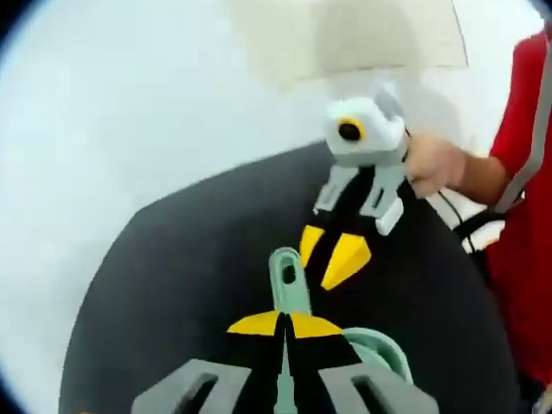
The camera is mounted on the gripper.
Depth to the spot at pixel x=430, y=303, please. Report lengths in metres. No need to be exact. Number only. -> 0.13
If I'm looking through this camera, how far away is the spot at pixel x=312, y=329 (metres)? No need to be exact. Number only. -> 0.08
The spot at pixel x=362, y=289 vs the spot at pixel x=273, y=224: is the first one nearer the camera? (Y/N) -> Y
